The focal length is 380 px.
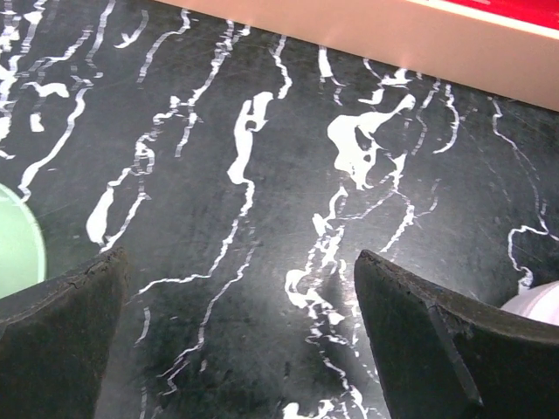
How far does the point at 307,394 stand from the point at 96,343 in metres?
0.092

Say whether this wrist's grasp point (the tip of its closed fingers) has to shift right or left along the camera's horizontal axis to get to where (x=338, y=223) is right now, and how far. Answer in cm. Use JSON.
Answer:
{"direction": "right", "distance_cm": 4.3}

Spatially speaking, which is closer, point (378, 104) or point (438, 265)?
point (438, 265)

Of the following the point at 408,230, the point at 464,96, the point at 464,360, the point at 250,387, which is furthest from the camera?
the point at 464,96

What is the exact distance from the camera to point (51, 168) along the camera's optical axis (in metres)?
0.181

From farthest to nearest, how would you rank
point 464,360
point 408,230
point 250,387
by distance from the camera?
point 408,230, point 250,387, point 464,360

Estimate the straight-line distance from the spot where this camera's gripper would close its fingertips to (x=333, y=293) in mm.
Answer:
50

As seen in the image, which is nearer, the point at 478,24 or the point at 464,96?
the point at 478,24

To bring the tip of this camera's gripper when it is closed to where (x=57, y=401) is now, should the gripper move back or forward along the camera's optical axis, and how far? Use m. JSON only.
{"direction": "back", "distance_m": 0.059}

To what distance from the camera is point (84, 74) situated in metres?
0.196

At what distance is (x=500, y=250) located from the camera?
0.598ft

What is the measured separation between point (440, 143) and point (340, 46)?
0.073m

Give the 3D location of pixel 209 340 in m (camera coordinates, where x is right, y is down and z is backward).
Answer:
(-0.031, 0.058, -0.164)

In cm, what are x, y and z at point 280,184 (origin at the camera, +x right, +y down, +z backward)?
(0.0, -1.2, -18.5)

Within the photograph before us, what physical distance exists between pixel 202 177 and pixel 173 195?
0.016 metres

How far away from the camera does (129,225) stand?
17.6 centimetres

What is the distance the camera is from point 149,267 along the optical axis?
17.1 cm

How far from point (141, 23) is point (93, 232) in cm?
12.1

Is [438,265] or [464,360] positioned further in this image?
[438,265]

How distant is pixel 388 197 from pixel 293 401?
102 millimetres

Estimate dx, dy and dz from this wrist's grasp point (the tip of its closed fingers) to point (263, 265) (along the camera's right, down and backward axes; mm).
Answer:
(8, 7, -26)

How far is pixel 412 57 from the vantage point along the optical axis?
0.197 m

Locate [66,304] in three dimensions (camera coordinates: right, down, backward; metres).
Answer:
(-0.056, 0.025, -0.094)

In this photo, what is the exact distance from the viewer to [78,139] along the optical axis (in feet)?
0.611

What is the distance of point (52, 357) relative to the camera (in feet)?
0.286

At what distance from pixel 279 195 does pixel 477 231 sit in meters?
0.094

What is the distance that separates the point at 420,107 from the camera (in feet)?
0.656
